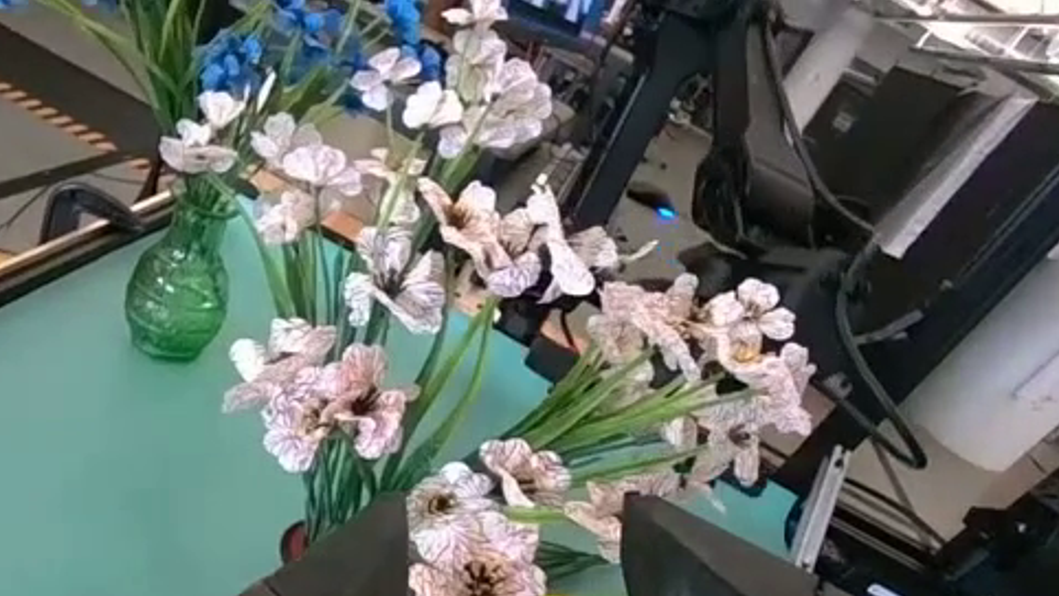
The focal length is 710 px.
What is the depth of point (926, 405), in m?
4.185
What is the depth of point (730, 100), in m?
0.509
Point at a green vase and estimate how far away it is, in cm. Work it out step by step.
Location: (176, 298)
Edge pixels: (153, 358), (210, 215)
Span in pixels = √((210 - 153)² + (358 - 215)²) = 154 px
Physical span ≈ 11.9 cm
Distance = focal length · physical span / span in pixels = 710 · 11.9 / 154 = 54.9 cm
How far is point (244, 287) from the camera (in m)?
0.675
